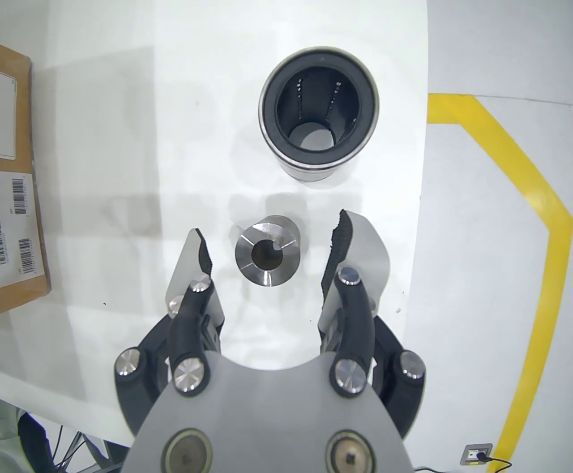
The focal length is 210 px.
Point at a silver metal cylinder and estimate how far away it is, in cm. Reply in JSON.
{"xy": [267, 250], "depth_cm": 11.9}
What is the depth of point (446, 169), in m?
0.665
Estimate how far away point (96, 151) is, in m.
0.175
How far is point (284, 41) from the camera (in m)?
0.145
